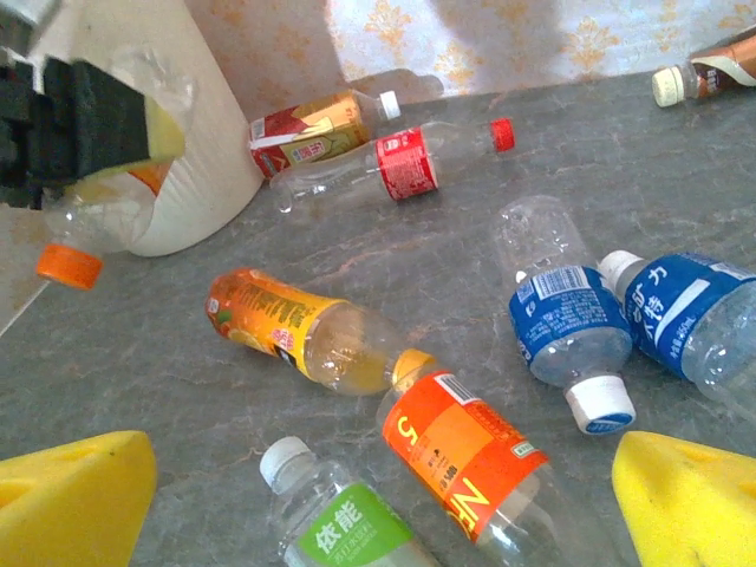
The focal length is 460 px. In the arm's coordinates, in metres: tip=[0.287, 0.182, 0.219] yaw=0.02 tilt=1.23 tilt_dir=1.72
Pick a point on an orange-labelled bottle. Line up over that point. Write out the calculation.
Orange-labelled bottle: pixel (468, 461)
Spot straight below the gripper: below the image
Error right in the image ≈ -0.008 m
Error up in the image ≈ 0.053 m
Image right, in the arm's axes = (cos(yaw), sin(yaw)) = (cos(0.02), sin(0.02)) = (1.000, 0.020)
Image up, in the arm's axes = (-sin(yaw), cos(yaw)) = (-0.020, 1.000)
Move = error right × image right + error up × image up = -0.008 × (1.000, 0.020) + 0.053 × (-0.020, 1.000) = (-0.009, 0.053) m
New position = tip + move = (0.287, 0.182) + (-0.009, 0.053) = (0.278, 0.235) m
Distance to move = √((-0.009)² + 0.053²) = 0.054 m
Already lined up (within 0.02 m)? 0.054 ≥ 0.02, so no
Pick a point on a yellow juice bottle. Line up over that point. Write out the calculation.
Yellow juice bottle: pixel (302, 331)
Spot straight below the gripper: below the image
Error right in the image ≈ -0.110 m
Error up in the image ≈ 0.155 m
Image right, in the arm's axes = (cos(yaw), sin(yaw)) = (cos(0.02), sin(0.02)) = (1.000, 0.020)
Image up, in the arm's axes = (-sin(yaw), cos(yaw)) = (-0.020, 1.000)
Move = error right × image right + error up × image up = -0.110 × (1.000, 0.020) + 0.155 × (-0.020, 1.000) = (-0.113, 0.153) m
New position = tip + move = (0.287, 0.182) + (-0.113, 0.153) = (0.174, 0.335) m
Distance to move = √((-0.113)² + 0.153²) = 0.190 m
Already lined up (within 0.02 m)? 0.190 ≥ 0.02, so no
